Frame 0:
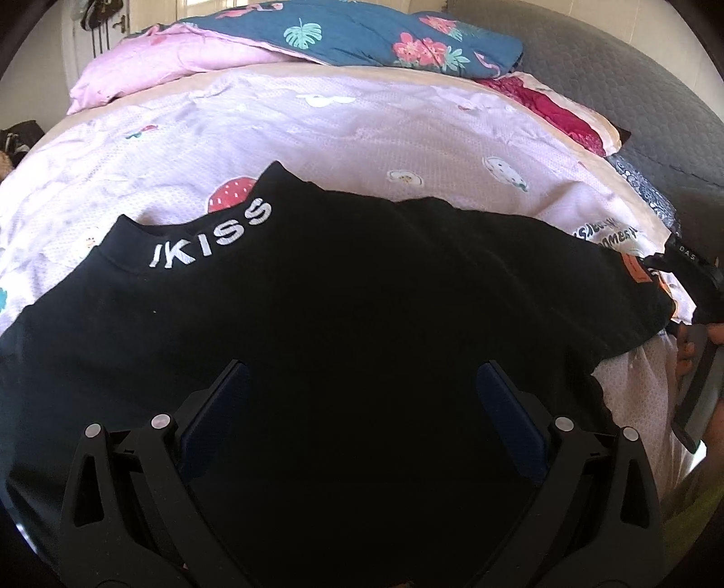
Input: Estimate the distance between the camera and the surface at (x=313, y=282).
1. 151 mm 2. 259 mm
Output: 1
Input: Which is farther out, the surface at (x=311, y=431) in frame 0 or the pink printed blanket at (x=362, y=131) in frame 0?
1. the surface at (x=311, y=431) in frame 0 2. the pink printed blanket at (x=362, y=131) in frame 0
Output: 2
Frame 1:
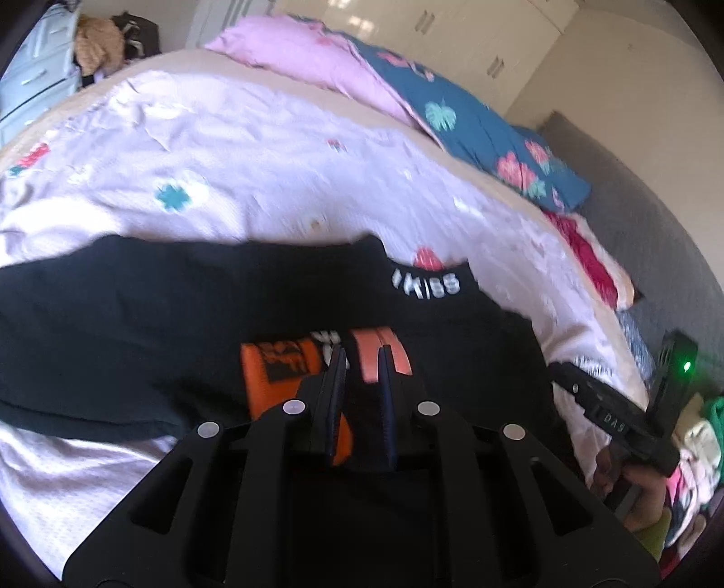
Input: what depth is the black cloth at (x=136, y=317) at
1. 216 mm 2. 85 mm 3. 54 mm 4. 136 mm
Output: 4
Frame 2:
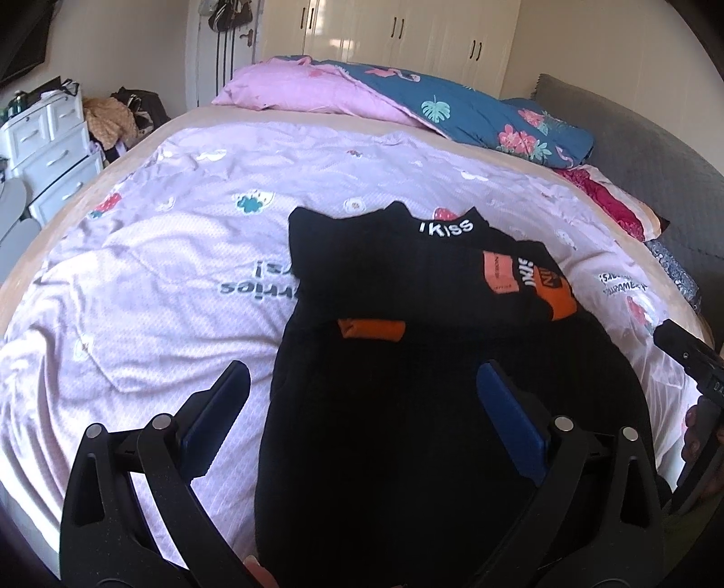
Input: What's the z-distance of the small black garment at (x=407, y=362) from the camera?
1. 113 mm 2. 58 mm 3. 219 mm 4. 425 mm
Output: 3
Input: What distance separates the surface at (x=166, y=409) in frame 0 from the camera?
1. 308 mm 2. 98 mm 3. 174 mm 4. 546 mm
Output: 2
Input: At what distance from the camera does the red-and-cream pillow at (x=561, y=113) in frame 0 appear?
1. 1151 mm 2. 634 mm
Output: 2
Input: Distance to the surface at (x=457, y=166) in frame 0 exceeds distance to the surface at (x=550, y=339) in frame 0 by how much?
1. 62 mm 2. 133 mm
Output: 2
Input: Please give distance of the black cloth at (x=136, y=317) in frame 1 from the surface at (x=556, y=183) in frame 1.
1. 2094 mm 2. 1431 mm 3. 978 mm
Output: 2
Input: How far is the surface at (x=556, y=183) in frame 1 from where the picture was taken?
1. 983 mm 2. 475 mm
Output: 1
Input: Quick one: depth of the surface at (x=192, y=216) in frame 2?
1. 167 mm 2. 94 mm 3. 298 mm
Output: 3
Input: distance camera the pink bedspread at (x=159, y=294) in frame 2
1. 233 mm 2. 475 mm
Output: 1
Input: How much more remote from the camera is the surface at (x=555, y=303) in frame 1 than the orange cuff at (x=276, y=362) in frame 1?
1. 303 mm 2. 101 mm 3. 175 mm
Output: 1
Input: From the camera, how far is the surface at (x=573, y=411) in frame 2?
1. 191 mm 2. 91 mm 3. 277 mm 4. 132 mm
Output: 1
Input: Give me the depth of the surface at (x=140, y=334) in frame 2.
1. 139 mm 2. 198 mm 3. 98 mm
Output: 2
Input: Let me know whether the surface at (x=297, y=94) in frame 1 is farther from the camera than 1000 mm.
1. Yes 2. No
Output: 2
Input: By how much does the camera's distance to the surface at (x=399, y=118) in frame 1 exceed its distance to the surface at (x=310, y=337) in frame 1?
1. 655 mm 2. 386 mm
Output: 1
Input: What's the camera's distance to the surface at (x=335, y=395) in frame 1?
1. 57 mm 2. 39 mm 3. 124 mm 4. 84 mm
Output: 4
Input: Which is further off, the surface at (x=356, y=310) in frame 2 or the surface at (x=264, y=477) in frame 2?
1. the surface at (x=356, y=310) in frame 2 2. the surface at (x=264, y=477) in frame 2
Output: 1
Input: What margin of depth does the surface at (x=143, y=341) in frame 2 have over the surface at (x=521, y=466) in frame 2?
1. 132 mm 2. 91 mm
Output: 1
